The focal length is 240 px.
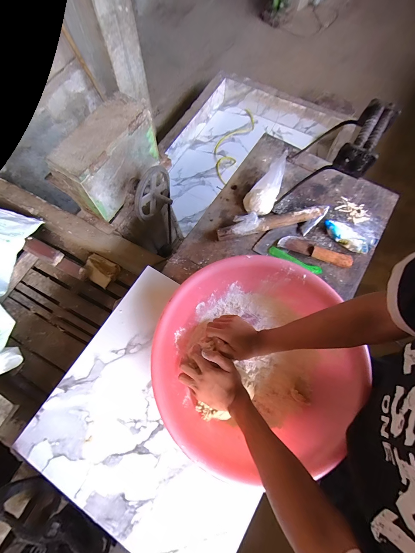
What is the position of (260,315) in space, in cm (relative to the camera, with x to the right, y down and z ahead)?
(13.3, 9.7, 60.9)

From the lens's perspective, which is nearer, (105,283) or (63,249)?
(105,283)

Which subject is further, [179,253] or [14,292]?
[14,292]

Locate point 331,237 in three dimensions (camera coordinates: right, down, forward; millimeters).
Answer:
(356, -112, 694)

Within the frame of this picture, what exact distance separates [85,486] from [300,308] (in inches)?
23.52

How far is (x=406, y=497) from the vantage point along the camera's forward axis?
23.3cm

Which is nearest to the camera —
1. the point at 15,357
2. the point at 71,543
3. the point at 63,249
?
the point at 71,543

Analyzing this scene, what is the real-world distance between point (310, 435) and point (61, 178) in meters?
0.92

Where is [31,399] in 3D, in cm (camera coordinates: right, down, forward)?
(-64.5, 45.3, 89.1)

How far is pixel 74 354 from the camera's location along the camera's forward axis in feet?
3.17

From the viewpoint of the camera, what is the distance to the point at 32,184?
133.0 cm

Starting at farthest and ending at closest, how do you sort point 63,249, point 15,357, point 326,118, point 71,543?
point 326,118 > point 63,249 > point 15,357 > point 71,543

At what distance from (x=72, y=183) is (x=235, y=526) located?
95.0 cm

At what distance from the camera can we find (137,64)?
1419 millimetres

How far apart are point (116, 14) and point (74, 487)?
6.092 feet

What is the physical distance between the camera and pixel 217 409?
1.590 ft

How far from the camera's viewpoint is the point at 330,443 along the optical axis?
16.85 inches

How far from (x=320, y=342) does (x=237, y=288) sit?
23.2 cm

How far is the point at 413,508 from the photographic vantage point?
0.22 metres

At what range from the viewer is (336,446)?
41.9 centimetres

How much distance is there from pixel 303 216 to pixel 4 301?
122.8 cm

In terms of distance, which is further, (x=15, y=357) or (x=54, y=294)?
(x=54, y=294)

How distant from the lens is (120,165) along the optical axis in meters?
0.81
